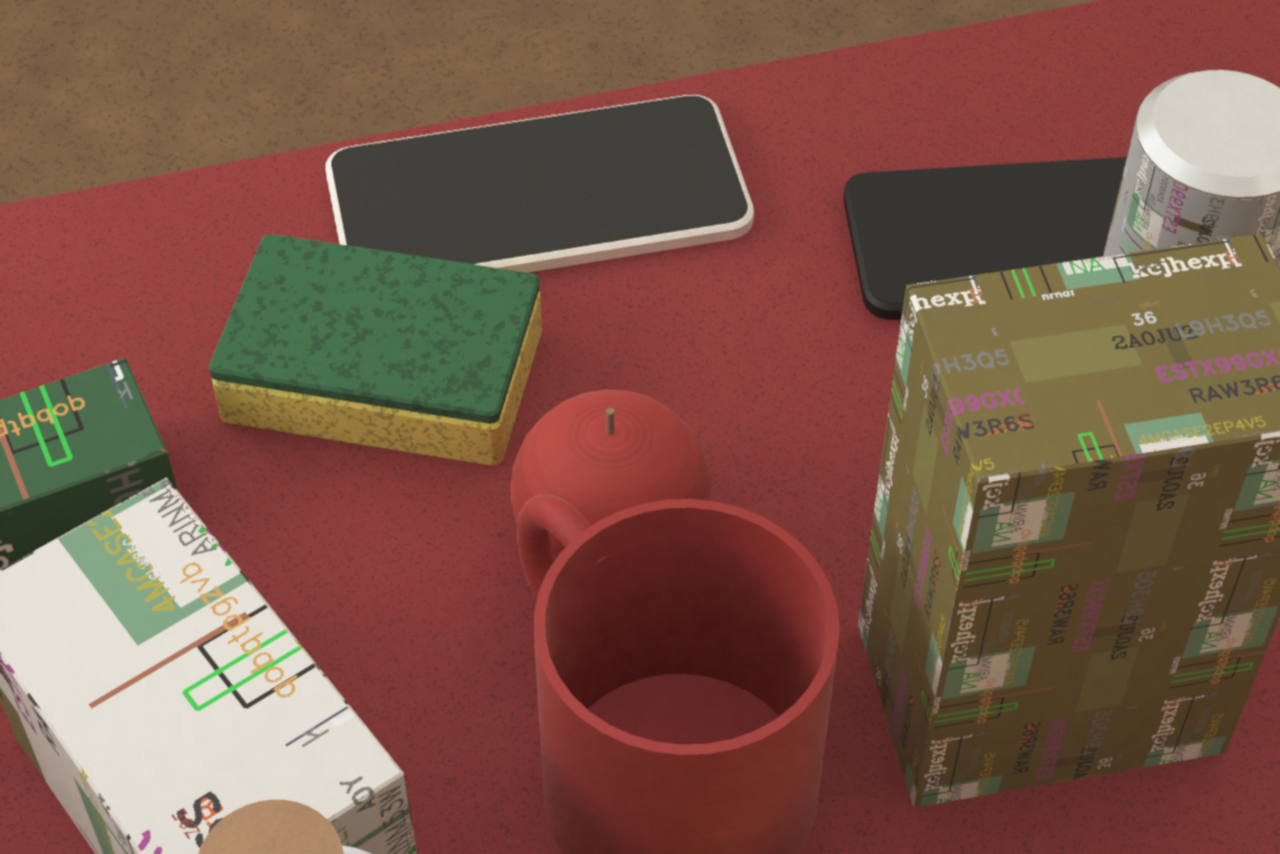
Measured from the camera, the closer of the phone at (547,188) and the mug at (681,670) is the mug.
The scene depth at the box at (1077,517) is 56.0 cm.
The distance from the camera to the sponge at (378,349) comes out to 73.9 cm.
